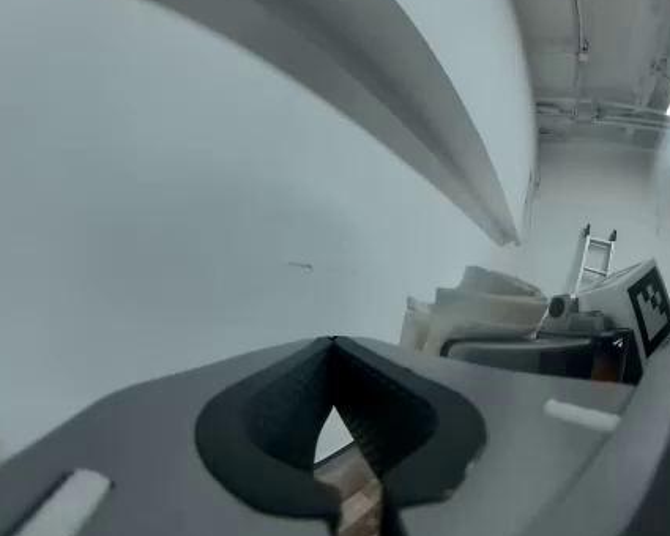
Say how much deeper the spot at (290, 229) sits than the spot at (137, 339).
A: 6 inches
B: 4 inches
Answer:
A
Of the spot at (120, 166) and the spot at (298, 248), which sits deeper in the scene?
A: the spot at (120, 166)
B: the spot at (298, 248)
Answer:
B
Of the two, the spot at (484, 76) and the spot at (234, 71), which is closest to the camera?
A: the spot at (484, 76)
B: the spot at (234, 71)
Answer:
B
